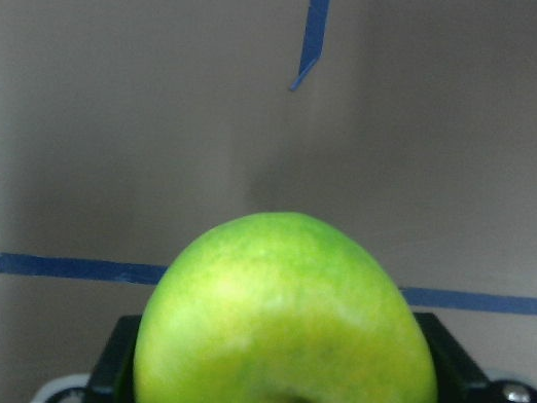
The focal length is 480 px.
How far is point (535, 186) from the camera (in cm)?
25.6
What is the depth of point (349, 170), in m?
0.24
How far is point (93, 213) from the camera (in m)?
0.23
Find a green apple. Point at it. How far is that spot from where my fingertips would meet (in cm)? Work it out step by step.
Where the fingertips would meet: at (274, 329), depth ≈ 16.0 cm
Green apple: at (274, 309), depth ≈ 12.0 cm
Forward = object depth - fingertip depth = 12.0 - 16.0 = -4.0 cm
Right of the fingertips ≈ -0.3 cm
Down from the fingertips ≈ -1.9 cm
Distance = √(forward² + right² + down²) = √((-4.0)² + (-0.3)² + (-1.9)²) = 4.4 cm
